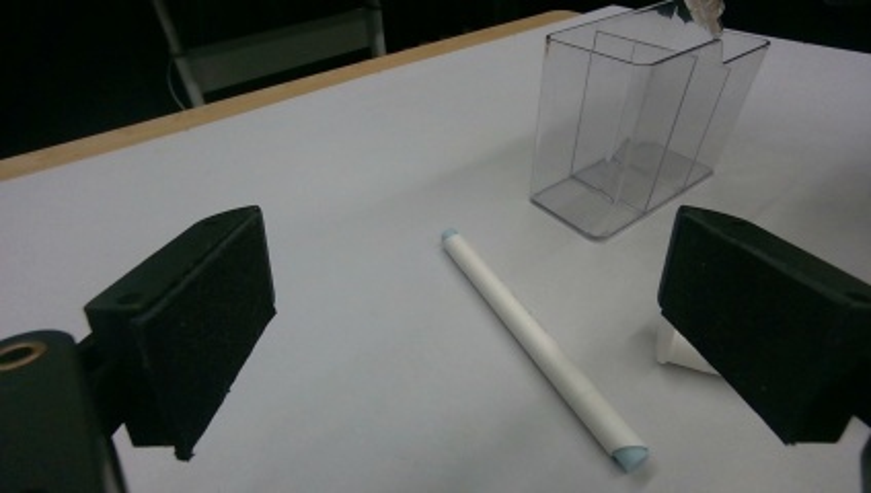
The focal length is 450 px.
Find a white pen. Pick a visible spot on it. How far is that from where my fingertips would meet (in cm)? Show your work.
Where the fingertips would meet: pixel (475, 254), depth ≈ 11.2 cm
White pen: pixel (613, 432), depth ≈ 16.4 cm
Forward = object depth - fingertip depth = 16.4 - 11.2 = 5.2 cm
Right of the fingertips ≈ 5.6 cm
Down from the fingertips ≈ 6.7 cm
Total distance = √(forward² + right² + down²) = √(5.2² + 5.6² + 6.7²) = 10.2 cm
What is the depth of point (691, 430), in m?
0.17
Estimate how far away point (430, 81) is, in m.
0.46
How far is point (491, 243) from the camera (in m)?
0.26
